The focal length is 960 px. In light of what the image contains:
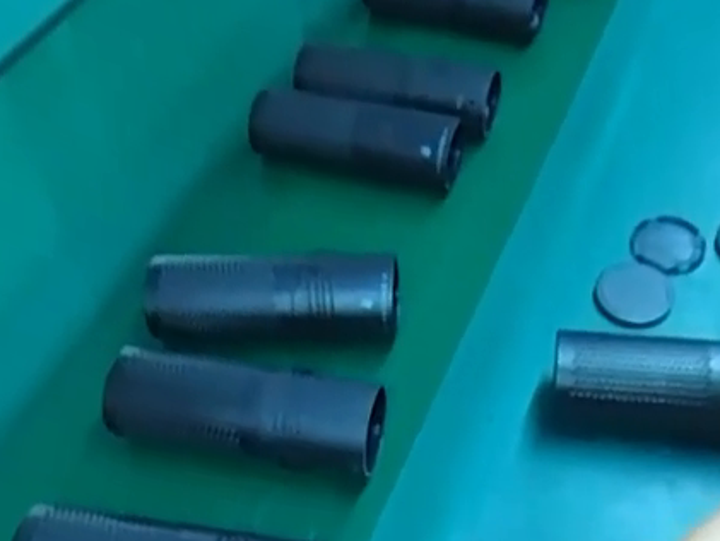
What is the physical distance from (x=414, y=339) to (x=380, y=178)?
0.422 ft

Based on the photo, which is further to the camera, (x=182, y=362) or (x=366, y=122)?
(x=366, y=122)

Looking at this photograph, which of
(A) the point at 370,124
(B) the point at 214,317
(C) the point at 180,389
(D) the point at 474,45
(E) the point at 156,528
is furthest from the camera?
(D) the point at 474,45

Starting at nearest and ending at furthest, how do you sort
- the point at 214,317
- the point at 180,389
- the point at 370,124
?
the point at 180,389, the point at 214,317, the point at 370,124

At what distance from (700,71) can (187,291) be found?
539mm

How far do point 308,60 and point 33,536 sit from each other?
1.407 ft

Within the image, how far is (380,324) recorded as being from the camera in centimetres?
62.3

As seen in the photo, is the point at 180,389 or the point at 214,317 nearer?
the point at 180,389

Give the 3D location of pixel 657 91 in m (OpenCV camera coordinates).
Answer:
(0.267, -0.161, 0.856)

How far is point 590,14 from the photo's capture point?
3.084ft

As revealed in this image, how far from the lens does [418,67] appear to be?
30.68 inches

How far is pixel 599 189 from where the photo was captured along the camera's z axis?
2.483ft

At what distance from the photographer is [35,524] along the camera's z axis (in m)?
0.53

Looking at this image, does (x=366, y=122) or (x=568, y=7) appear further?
(x=568, y=7)

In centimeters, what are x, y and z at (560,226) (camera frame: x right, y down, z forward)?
(15.2, -3.3, 72.5)

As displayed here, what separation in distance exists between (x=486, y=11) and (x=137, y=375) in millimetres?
467

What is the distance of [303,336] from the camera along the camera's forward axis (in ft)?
2.10

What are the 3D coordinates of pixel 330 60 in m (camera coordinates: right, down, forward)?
(-0.023, -0.170, 0.783)

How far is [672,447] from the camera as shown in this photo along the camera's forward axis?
542 millimetres

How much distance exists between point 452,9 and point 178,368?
0.45 m

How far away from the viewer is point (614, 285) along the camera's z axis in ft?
2.12

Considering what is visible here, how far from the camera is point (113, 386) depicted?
1.918ft

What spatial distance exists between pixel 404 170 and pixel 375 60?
11.4cm
